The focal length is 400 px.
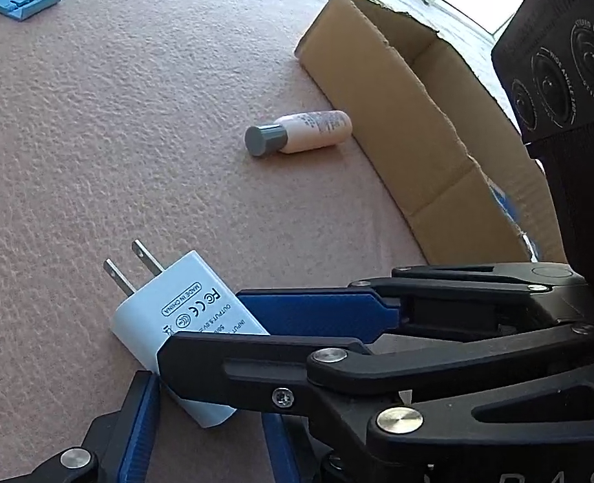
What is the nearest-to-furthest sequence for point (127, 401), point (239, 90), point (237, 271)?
1. point (127, 401)
2. point (237, 271)
3. point (239, 90)

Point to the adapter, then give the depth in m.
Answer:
(175, 319), 0.111 m

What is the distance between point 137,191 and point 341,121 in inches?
5.02

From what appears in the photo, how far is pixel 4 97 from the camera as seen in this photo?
0.449ft

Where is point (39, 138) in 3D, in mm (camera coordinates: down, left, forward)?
(-46, 105, 138)

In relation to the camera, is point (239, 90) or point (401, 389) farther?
point (239, 90)

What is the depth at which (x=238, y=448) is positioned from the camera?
0.125 metres

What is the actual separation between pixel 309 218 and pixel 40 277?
0.128 m

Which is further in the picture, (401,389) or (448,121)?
(448,121)

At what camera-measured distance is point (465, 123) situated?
0.350 m

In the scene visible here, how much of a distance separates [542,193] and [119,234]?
1.123ft

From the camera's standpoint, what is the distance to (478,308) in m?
0.121

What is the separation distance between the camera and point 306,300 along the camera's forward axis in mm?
132

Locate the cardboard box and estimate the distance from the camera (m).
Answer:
(404, 119), 0.225 m

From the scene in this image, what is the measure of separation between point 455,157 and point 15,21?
260mm

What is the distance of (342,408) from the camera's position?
0.067 metres

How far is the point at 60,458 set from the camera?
6.3 cm

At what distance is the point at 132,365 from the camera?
0.119 m

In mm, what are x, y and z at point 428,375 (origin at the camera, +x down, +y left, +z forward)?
(23, -25, 67)
